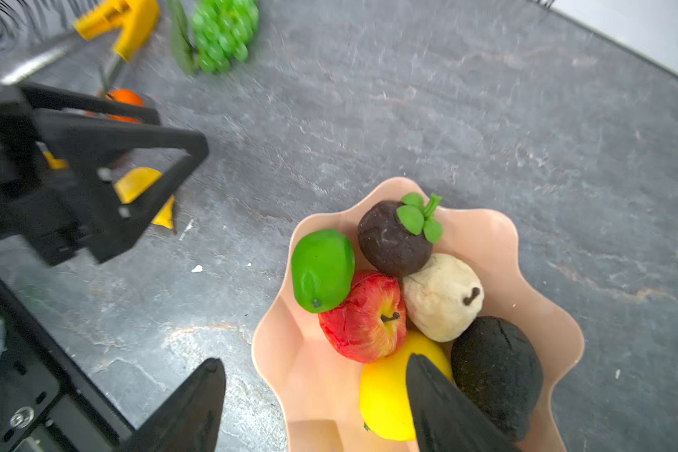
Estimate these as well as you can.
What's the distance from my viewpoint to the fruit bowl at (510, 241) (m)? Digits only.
0.222

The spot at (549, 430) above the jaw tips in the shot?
no

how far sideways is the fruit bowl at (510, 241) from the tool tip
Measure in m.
0.174 right

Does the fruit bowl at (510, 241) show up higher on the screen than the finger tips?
yes

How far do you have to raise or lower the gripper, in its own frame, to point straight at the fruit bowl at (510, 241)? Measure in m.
0.026 down

